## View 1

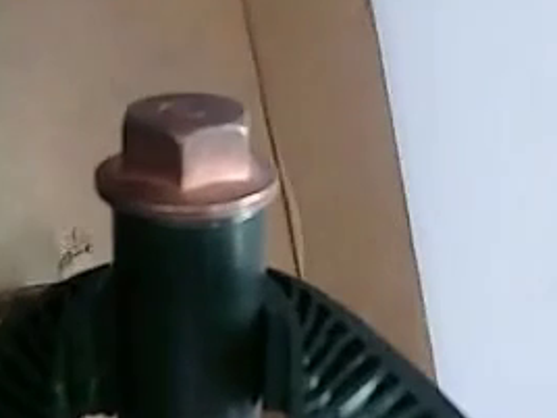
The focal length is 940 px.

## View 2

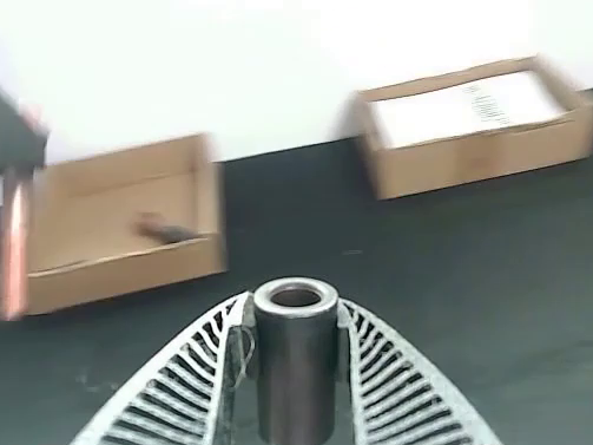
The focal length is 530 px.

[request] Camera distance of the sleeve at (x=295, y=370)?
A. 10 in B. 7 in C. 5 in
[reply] C
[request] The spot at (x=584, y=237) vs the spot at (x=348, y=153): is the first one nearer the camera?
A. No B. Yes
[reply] B
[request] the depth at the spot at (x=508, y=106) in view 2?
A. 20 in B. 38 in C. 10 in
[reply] A
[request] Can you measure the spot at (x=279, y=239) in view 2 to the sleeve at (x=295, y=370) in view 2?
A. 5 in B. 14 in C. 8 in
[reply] B
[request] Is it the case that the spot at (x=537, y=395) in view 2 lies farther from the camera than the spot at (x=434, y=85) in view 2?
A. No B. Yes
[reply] A
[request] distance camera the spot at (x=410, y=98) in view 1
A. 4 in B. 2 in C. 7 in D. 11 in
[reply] D
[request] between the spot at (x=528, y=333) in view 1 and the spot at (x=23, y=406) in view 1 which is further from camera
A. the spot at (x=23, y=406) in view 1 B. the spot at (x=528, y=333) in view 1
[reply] B
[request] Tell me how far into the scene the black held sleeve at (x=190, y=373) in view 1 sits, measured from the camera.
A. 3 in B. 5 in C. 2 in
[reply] B
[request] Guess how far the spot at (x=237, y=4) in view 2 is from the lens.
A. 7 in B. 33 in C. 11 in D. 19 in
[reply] D
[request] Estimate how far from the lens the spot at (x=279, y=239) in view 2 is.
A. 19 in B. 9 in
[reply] A
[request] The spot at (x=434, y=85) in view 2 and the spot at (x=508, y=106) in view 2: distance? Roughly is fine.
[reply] 3 in.
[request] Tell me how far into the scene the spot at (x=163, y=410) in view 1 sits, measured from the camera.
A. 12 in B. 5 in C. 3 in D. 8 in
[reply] B
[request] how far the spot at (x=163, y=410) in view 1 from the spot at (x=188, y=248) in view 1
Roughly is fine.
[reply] 1 in.
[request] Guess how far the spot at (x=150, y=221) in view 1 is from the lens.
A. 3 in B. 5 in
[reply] B
